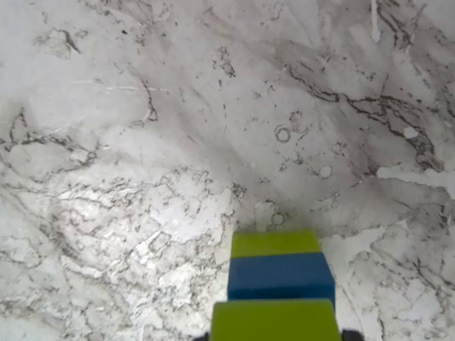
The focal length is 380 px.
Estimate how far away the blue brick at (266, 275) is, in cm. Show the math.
Actual size ~ 3.2 cm
Edge pixels: (228, 274), (333, 279)
Size in pixels = sqrt((333 - 228)**2 + (279 - 274)**2) = 105 px
Depth = focal length * actual size / size in pixels = 380 * 3.2 / 105 = 11.6 cm
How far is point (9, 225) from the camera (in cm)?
14.4
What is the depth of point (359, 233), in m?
0.152
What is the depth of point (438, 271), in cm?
15.6
